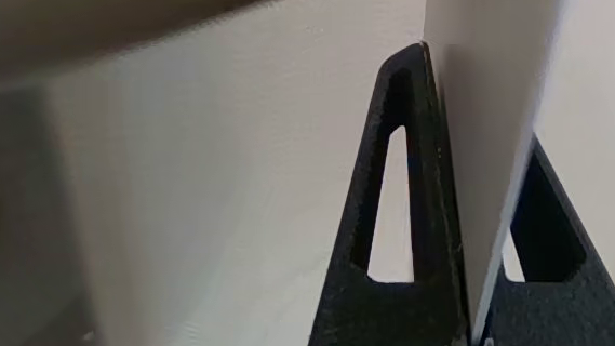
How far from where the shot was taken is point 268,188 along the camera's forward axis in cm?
22.6

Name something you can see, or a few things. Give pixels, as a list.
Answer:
- sign (500, 13)

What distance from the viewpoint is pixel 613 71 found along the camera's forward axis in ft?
1.339

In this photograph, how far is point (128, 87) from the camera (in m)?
0.162

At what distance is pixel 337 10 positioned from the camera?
0.203 meters

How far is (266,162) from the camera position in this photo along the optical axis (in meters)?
0.218

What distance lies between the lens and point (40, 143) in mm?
150

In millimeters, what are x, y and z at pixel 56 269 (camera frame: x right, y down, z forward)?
(-59, 22, 175)

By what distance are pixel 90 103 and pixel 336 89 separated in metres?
0.089

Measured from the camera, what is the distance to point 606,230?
0.579m

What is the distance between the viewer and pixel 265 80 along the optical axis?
0.199 m

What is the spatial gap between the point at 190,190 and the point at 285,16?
0.180ft

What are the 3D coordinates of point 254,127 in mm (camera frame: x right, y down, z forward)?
(-15, -14, 205)
